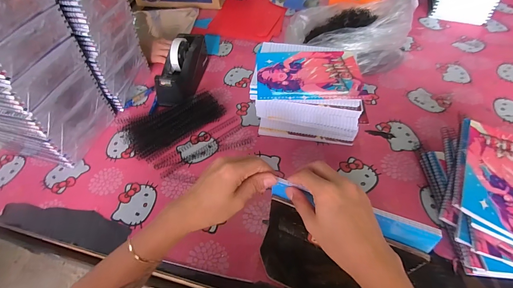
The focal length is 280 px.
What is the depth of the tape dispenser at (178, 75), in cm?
69.6
